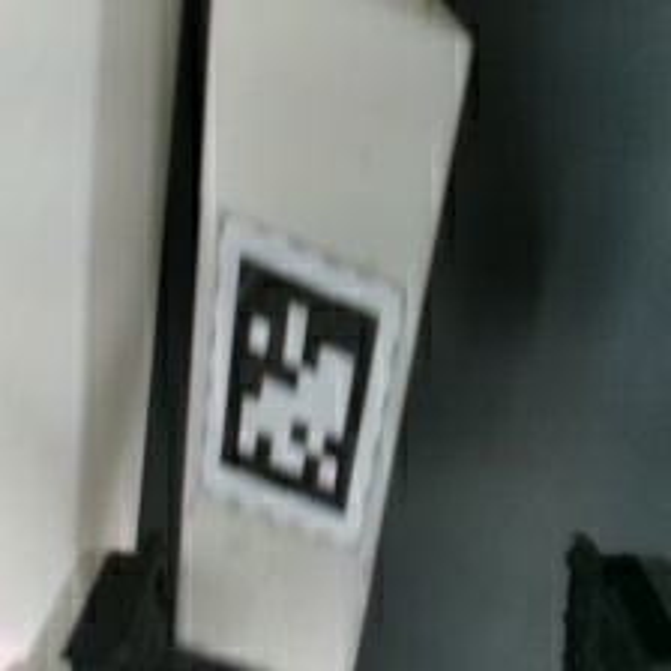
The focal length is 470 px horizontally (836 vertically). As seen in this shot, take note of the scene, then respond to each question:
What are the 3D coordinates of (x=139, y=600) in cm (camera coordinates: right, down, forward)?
(-3.0, 2.3, 7.1)

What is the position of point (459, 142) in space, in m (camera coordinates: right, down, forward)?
(0.022, -0.019, 0.087)

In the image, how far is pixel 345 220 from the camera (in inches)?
2.43

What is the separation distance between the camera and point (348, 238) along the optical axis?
6.2cm

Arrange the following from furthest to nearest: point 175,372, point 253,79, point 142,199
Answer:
point 175,372, point 142,199, point 253,79

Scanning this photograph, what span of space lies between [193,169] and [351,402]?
4.3 centimetres

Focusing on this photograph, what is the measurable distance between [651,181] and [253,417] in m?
0.08

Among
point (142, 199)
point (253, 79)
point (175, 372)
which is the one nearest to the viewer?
point (253, 79)

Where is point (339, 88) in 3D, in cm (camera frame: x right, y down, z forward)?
(0.0, -1.7, 5.8)

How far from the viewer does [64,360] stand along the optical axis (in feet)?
0.23

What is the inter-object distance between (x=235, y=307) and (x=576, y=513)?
8.3 centimetres

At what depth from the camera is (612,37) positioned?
0.08 meters

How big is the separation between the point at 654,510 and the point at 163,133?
11.2cm

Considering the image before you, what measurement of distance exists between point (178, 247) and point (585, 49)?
77 mm

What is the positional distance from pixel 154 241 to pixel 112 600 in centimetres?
3.7

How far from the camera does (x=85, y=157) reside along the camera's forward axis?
62 mm

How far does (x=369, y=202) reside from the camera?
0.200 feet

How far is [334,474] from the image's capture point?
0.232ft

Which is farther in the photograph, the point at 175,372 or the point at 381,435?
the point at 175,372

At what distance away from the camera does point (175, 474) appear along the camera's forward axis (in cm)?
10.8

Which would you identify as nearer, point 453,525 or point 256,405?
point 256,405

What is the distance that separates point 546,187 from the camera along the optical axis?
8.8 cm

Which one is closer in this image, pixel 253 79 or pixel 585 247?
pixel 253 79
